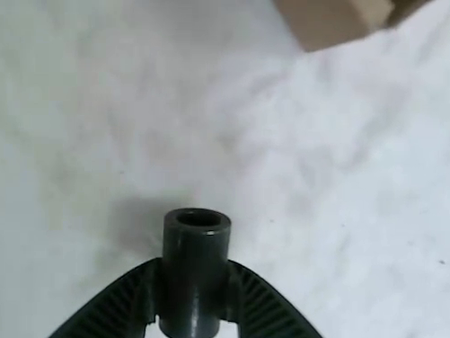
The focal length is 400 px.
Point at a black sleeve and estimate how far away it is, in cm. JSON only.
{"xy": [194, 244], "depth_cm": 10.6}
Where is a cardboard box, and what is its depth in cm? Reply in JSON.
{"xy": [336, 18], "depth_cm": 8.7}
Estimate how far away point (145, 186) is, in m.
0.124
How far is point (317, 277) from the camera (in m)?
0.135
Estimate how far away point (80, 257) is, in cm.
12.9
